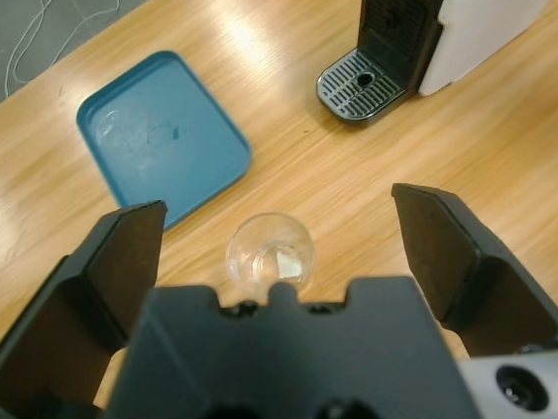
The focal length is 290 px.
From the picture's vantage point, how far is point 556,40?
1.132ft

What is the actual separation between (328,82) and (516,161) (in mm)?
218

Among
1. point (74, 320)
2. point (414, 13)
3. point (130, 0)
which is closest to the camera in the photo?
point (74, 320)

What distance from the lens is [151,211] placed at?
0.108m

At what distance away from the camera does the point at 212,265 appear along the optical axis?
1.062ft

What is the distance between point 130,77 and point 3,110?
0.222m

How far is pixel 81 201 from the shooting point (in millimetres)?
378

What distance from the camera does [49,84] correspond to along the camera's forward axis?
0.457 m

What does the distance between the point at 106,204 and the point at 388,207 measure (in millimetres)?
338

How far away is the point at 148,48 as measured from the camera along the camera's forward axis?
44.7 cm

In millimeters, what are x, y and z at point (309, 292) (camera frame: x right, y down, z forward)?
(31, 86, 299)

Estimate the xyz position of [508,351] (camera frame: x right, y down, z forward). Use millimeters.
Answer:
(54, 34, 67)

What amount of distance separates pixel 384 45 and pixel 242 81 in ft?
0.589

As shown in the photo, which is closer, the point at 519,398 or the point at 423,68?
the point at 519,398

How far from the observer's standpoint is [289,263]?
30.8 cm

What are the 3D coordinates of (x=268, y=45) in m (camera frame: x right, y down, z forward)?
(-0.015, -0.224, 0.411)

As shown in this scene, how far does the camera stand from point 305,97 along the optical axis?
375 mm

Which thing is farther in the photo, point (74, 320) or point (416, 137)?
point (416, 137)

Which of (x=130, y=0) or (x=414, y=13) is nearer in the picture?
(x=414, y=13)

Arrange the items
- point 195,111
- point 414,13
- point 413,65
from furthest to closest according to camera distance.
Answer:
point 195,111 → point 413,65 → point 414,13

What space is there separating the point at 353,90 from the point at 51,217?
40.5 cm

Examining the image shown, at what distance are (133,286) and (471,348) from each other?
0.101m

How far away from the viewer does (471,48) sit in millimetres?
306
